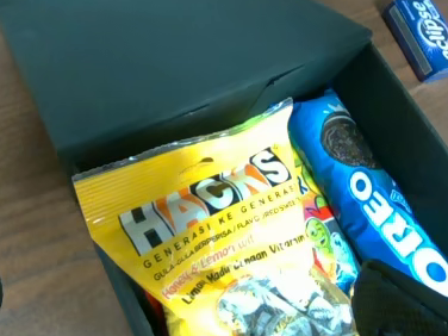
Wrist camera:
Q1. is it lined up with the box at [165, 41] within 5 cm or not
Reply YES or NO.
A1. YES

Q2. Give the horizontal offset in the image from the fingertips to the small blue packet at [387, 236]. Answer in a sentence.
A2. The left-right offset of the small blue packet at [387, 236] with respect to the end effector is 12.9 cm right.

Q3. If we only count the gripper's forward direction, how far is the box at [165, 41] from the fingertips? Answer in a sentence.
A3. Moving straight along its axis, the tool tip reaches the level of the box at [165, 41] after 17.3 cm.

